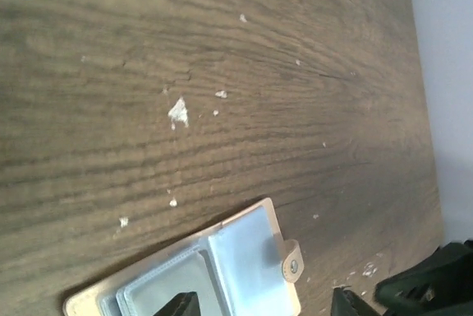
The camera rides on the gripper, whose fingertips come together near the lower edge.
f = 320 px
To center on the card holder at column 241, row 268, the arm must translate left.
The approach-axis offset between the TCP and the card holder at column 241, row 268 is 0.11 m.
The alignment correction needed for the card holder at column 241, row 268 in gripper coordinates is 0.02 m to the left and 0.07 m down.
